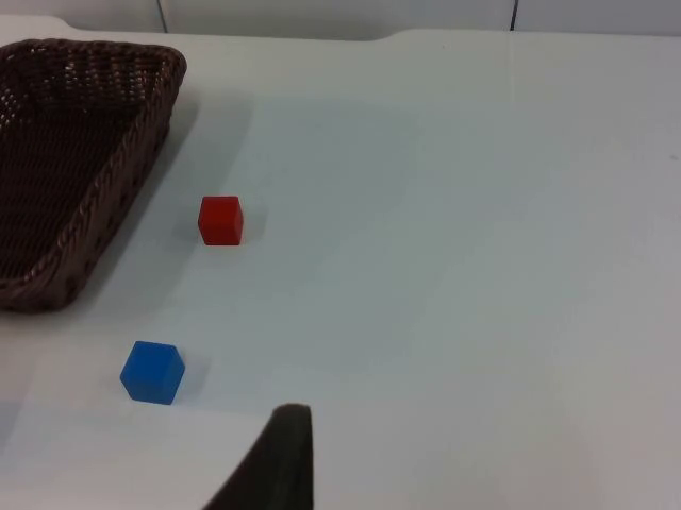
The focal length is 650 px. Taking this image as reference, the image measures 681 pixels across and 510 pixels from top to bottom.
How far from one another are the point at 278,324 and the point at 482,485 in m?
0.181

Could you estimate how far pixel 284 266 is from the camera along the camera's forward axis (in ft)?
1.702

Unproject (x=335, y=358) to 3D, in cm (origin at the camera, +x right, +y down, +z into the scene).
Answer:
(-0.2, 6.1, 46.1)

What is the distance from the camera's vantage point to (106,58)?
60.7 centimetres

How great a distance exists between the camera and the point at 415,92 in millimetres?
663

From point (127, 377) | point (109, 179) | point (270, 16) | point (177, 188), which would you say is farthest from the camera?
point (270, 16)

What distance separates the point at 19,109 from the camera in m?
0.626

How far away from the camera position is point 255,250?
1.741ft

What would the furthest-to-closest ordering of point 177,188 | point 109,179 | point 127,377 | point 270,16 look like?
point 270,16 > point 177,188 > point 109,179 > point 127,377

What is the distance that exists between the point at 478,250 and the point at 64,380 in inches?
12.79

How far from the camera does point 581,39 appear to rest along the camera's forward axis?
71.5 cm

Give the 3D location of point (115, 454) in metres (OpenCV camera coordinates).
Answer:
(-0.144, 0.117, 0.420)

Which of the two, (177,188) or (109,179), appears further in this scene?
(177,188)

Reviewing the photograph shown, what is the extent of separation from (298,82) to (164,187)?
0.639 feet

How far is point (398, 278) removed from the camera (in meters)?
0.506

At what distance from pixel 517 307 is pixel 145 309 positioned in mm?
280

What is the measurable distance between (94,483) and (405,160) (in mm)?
369

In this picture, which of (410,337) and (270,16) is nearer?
(410,337)

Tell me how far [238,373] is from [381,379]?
0.100 metres

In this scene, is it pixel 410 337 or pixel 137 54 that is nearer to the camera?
pixel 410 337

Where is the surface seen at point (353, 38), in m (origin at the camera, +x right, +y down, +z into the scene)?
(0.017, -0.279, 0.773)

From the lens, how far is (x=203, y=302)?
1.634 feet

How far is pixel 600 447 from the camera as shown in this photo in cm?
41.1
